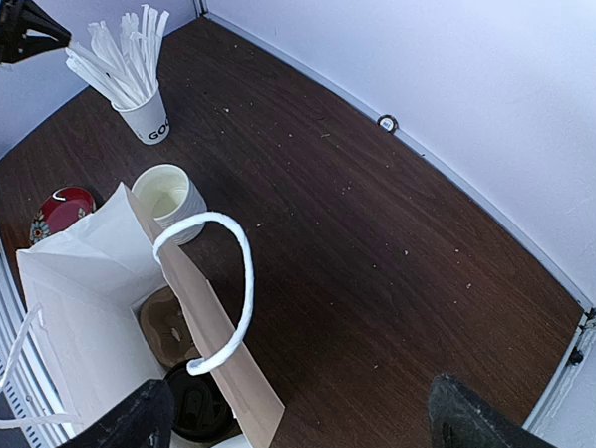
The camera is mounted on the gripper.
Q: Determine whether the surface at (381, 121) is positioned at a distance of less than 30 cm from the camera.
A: Nope.
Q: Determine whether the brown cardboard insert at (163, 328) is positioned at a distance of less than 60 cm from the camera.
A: Yep.
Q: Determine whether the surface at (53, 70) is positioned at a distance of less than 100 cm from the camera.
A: Yep.
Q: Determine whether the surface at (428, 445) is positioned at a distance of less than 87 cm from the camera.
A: Yep.
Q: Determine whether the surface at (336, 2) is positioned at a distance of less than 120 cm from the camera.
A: Yep.
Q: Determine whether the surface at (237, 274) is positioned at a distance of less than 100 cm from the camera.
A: Yep.
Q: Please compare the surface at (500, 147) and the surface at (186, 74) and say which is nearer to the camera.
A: The surface at (500, 147).
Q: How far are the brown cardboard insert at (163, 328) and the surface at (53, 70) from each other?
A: Approximately 68.0 cm.
